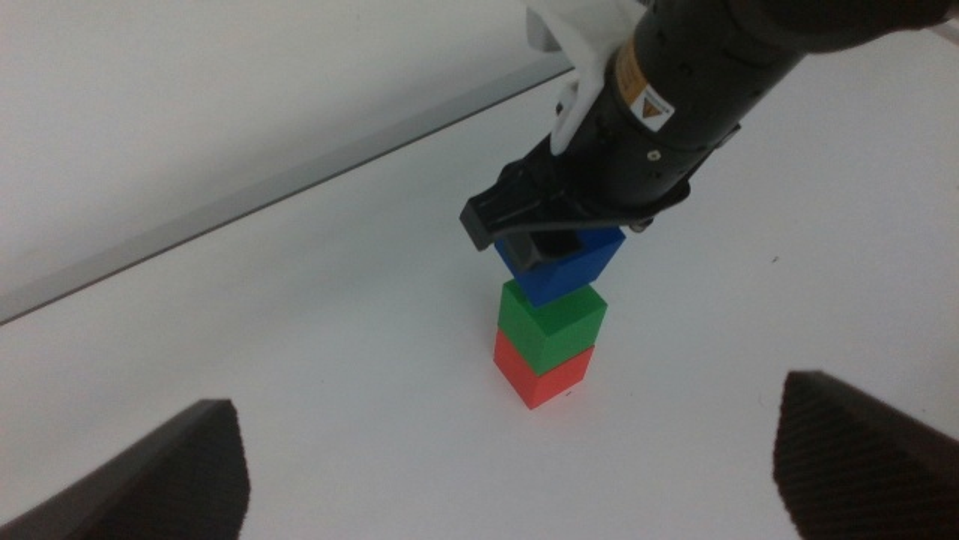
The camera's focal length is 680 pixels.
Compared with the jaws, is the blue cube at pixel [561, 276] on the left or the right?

right

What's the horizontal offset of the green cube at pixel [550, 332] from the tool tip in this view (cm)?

right by 4 cm

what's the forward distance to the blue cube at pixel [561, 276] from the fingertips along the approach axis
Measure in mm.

264 mm

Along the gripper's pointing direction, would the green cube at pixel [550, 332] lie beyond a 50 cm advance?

no

